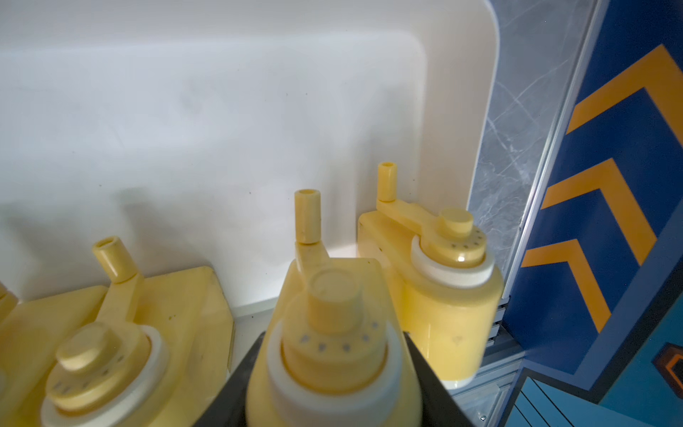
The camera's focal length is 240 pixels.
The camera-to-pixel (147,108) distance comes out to 11 cm.
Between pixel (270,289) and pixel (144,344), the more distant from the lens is pixel (270,289).
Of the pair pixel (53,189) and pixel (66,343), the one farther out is pixel (53,189).
